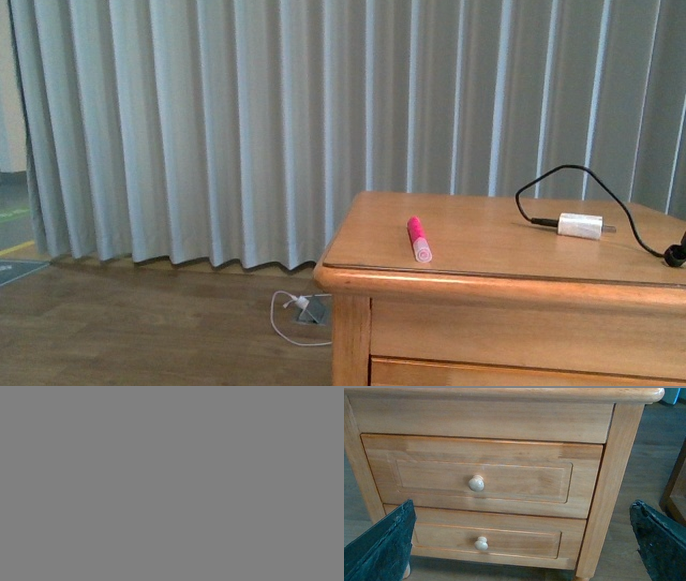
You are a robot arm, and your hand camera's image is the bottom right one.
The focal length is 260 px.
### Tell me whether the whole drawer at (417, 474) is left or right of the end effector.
left

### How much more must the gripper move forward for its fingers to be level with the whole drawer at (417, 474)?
298 millimetres

